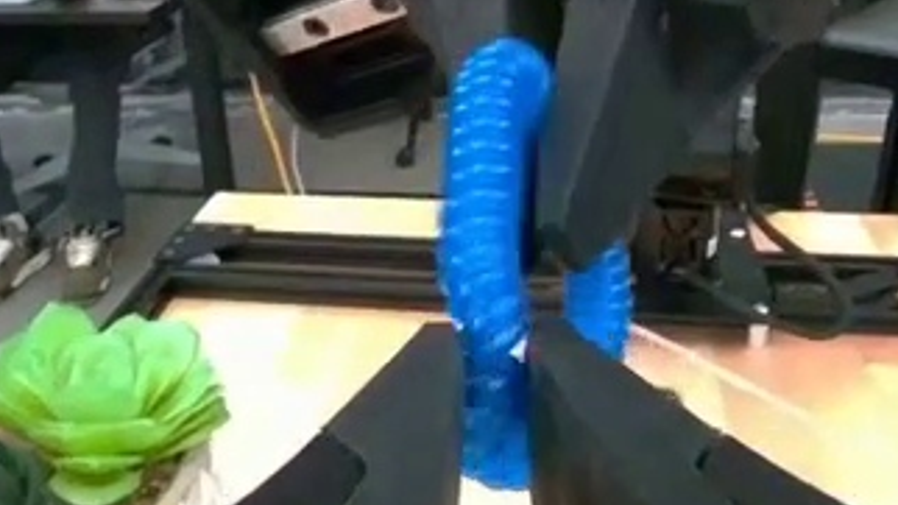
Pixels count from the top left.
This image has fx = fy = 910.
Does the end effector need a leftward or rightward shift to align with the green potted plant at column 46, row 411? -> Left
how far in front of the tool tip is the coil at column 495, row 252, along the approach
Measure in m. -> 0.009 m
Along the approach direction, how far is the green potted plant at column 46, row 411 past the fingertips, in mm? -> 165 mm
